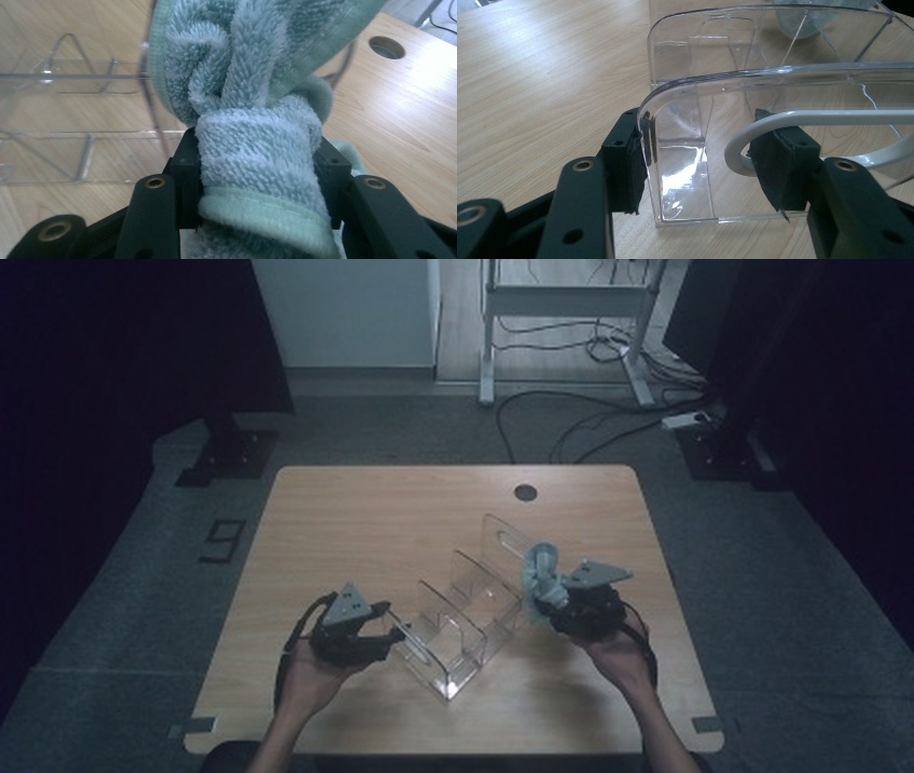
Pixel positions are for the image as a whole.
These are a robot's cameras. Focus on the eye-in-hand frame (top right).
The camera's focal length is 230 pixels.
Question: How much distance separates the camera from the spot at pixel column 632, row 194? Reply in plain English.
Answer: About 8.2 cm.

Question: Could you check which is nearer to the camera, the spot at pixel column 497, row 125 or the spot at pixel column 814, row 217? Reply in plain English.
Answer: The spot at pixel column 814, row 217 sits closer.

Question: What depth does the camera see the spot at pixel column 572, row 128 at? Reply in plain English.
Answer: Around 23.0 cm.

